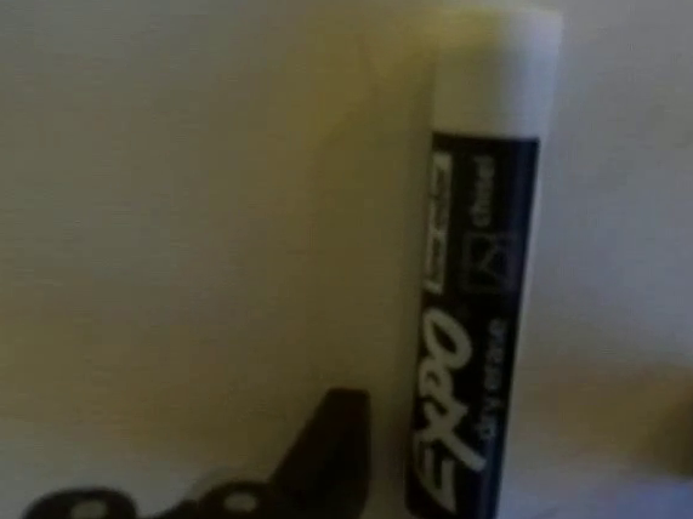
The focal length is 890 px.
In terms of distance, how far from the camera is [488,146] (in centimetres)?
13.3

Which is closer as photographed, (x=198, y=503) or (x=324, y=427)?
(x=198, y=503)

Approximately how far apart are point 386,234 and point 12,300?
2.51 inches

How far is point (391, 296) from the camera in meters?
0.155

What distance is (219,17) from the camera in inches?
5.64

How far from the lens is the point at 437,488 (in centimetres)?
14.7

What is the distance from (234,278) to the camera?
15.2cm

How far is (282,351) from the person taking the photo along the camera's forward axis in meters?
0.156

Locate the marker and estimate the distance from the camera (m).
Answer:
(478, 308), 0.138 m

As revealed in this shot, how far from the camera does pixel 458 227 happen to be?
0.448 feet

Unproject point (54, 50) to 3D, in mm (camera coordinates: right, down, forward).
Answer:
(-46, -33, 143)

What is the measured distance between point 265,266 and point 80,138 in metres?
0.036

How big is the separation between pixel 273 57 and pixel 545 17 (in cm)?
4.3

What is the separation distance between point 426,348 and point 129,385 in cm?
5.3

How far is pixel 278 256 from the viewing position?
0.499 ft

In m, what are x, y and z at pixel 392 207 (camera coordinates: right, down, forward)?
(0.008, -0.009, 0.151)

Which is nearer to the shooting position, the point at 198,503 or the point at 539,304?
the point at 198,503
